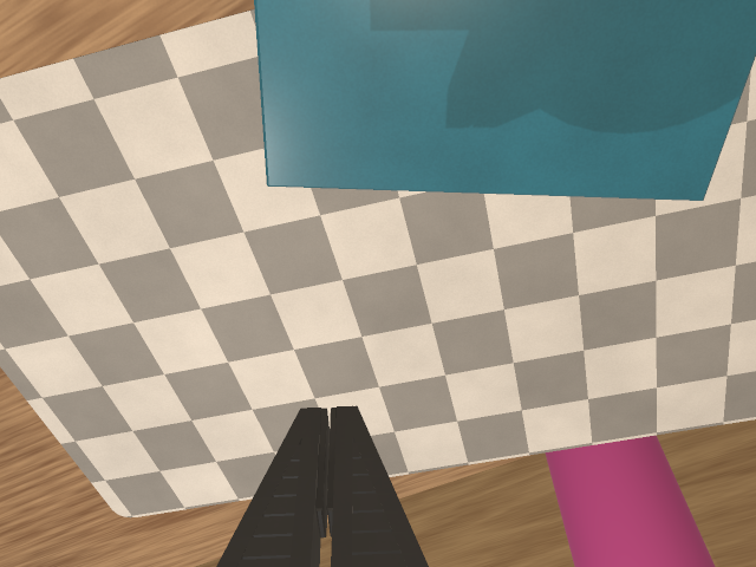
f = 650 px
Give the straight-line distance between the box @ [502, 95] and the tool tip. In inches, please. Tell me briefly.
About 3.8 in.

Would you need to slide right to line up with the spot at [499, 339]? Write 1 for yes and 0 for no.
1

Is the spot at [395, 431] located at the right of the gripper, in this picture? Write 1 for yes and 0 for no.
1

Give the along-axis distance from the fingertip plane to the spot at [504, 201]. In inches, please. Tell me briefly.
5.8 in forward.

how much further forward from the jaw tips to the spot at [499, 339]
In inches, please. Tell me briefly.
Something like 5.6 in.

